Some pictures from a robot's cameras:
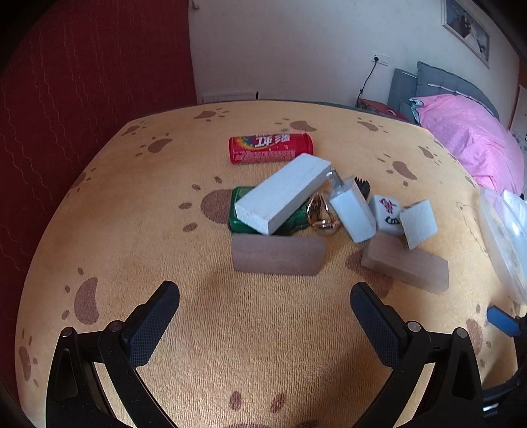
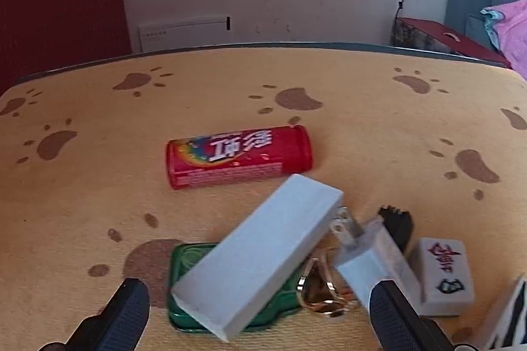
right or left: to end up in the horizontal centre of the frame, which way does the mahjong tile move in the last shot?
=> left
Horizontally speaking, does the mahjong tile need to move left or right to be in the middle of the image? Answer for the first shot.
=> left
